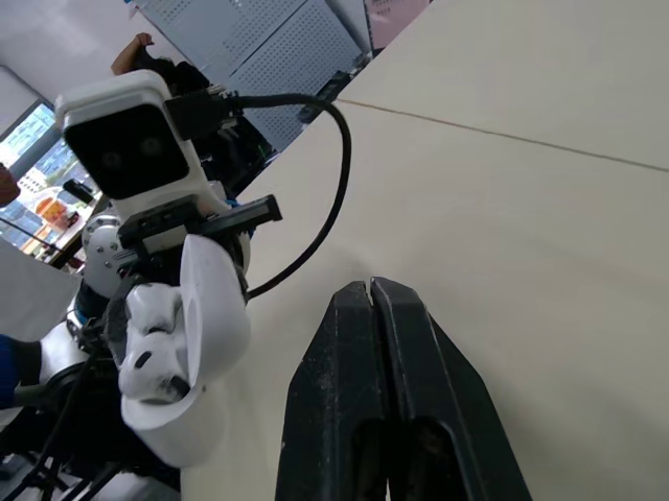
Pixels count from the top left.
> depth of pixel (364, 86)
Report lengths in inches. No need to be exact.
28 inches.
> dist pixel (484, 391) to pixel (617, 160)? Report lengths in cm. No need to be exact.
28 centimeters.
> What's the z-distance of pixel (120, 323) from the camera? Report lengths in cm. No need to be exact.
14 centimeters.
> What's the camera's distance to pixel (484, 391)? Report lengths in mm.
63 millimeters.
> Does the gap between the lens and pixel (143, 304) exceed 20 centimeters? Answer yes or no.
No.
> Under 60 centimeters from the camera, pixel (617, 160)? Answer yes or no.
Yes.
